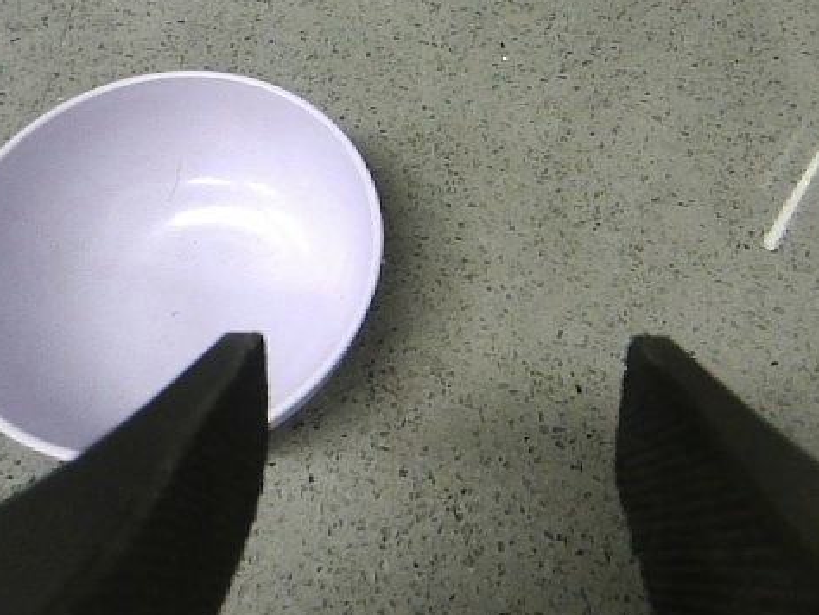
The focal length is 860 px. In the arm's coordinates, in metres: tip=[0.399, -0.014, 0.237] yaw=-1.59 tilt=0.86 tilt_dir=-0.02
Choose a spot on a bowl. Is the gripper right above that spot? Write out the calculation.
Bowl: at (171, 211)
Spot straight below the gripper: (434, 539)
Error right in the image ≈ -0.099 m
Error up in the image ≈ 0.110 m
Image right, in the arm's axes = (cos(yaw), sin(yaw)) = (cos(-1.59), sin(-1.59)) = (-0.019, -1.000)
Image up, in the arm's axes = (-sin(yaw), cos(yaw)) = (1.000, -0.019)
Move = error right × image right + error up × image up = -0.099 × (-0.019, -1.000) + 0.110 × (1.000, -0.019) = (0.112, 0.097) m
Goal = tip + move = (0.399, -0.014) + (0.112, 0.097) = (0.511, 0.083) m
Length of the move = √(0.112² + 0.097²) = 0.148 m
Lined up (within 0.02 m)? 0.148 ≥ 0.02, so no
